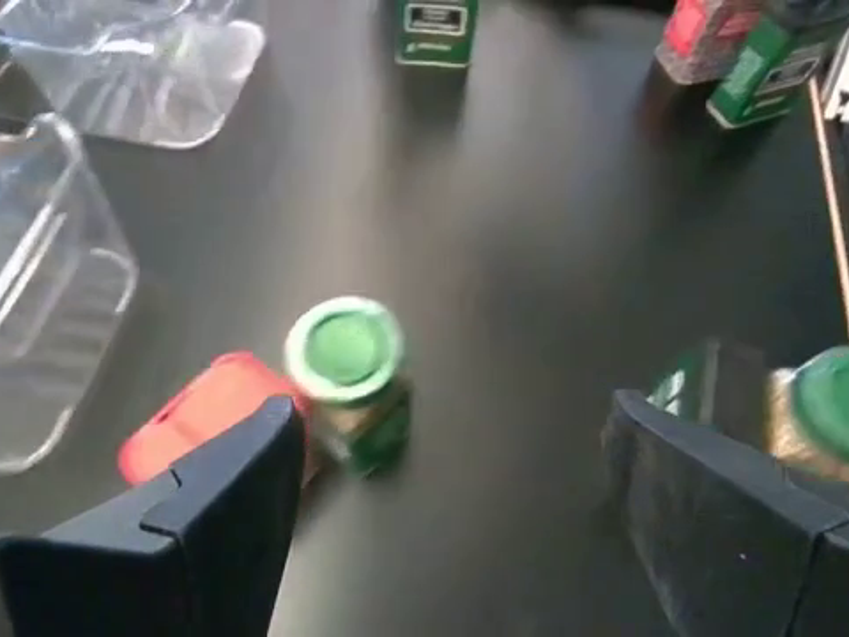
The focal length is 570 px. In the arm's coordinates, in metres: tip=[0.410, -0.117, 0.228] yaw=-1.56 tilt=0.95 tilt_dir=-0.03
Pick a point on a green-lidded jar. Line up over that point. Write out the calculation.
Green-lidded jar: pixel (347, 351)
Spot straight below the gripper: (398, 598)
Offset right in the image ≈ -0.025 m
Offset up in the image ≈ 0.066 m
Image right, in the arm's axes = (cos(yaw), sin(yaw)) = (cos(-1.56), sin(-1.56)) = (0.011, -1.000)
Image up, in the arm's axes = (-sin(yaw), cos(yaw)) = (1.000, 0.011)
Move = offset right · image right + offset up · image up = -0.025 · (0.011, -1.000) + 0.066 · (1.000, 0.011) = (0.066, 0.026) m
New position = tip + move = (0.410, -0.117) + (0.066, 0.026) = (0.476, -0.091) m
Distance to move = √(0.066² + 0.026²) = 0.071 m
Lined up before the move (within 0.02 m)? 0.071 ≥ 0.02, so no
